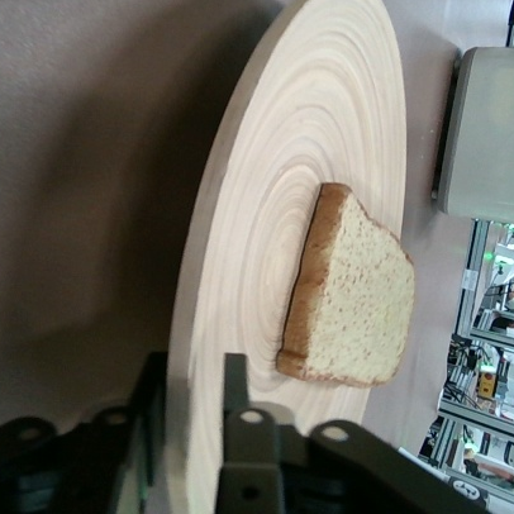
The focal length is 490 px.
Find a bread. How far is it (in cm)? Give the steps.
Pixel: (346, 329)
Endpoints: (334, 380), (372, 219)
Span in the image = √((372 - 334)² + (380 - 219)²) = 165 px
Actual span ≈ 10.3 cm
Depth = focal length × actual span / span in the image = 490 × 10.3 / 165 = 30.6 cm
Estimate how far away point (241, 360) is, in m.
0.154
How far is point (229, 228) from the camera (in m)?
0.208
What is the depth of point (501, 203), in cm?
67.6
